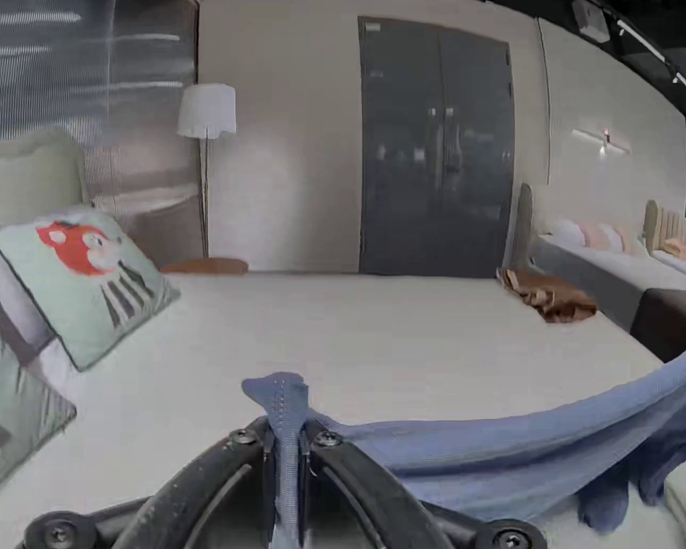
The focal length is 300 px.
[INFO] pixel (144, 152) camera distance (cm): 146
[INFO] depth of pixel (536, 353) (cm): 61
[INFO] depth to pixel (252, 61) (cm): 208
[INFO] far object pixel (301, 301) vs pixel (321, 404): pixel (301, 301)
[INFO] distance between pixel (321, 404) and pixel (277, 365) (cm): 13
